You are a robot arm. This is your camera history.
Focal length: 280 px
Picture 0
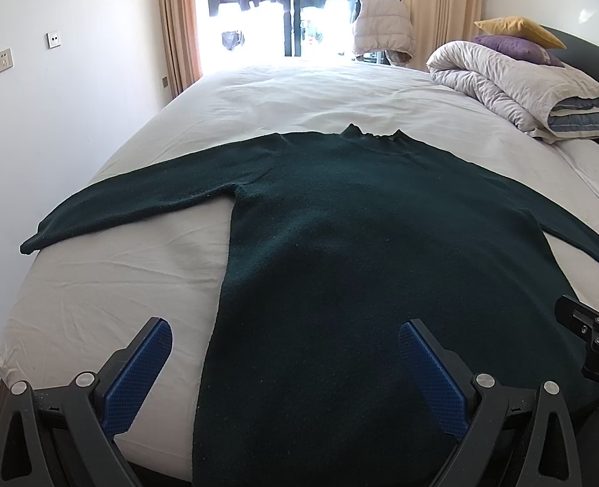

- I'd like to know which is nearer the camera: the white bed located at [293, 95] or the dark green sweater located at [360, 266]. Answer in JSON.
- {"value": "dark green sweater"}
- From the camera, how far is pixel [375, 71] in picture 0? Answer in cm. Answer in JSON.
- {"value_cm": 109.6}
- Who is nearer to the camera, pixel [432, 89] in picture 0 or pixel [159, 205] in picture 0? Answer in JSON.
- {"value": "pixel [159, 205] in picture 0"}
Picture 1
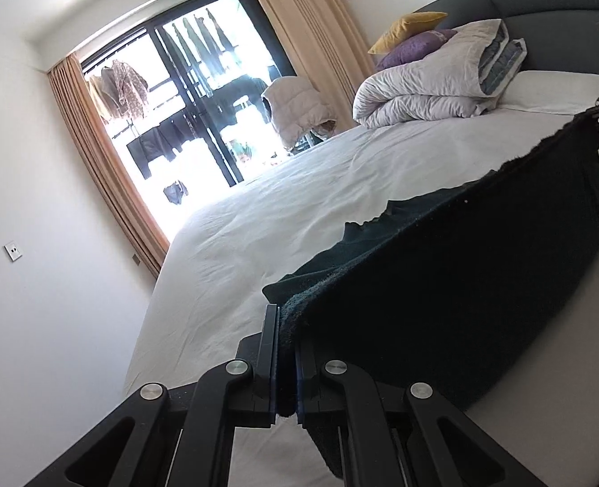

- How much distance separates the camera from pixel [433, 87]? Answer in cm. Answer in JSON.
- {"value_cm": 93.0}
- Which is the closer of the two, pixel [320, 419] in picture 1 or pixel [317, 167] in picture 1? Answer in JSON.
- {"value": "pixel [320, 419] in picture 1"}
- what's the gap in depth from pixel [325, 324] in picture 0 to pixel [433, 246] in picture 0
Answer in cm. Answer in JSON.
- {"value_cm": 5.9}
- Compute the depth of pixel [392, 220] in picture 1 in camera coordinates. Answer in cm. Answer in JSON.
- {"value_cm": 48.5}
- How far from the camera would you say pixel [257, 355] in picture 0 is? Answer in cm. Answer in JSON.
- {"value_cm": 19.8}
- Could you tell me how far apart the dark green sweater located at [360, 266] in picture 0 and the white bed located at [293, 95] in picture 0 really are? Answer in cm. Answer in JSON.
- {"value_cm": 62.2}
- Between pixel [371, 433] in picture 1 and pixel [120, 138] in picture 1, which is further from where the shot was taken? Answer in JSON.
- {"value": "pixel [120, 138] in picture 1"}
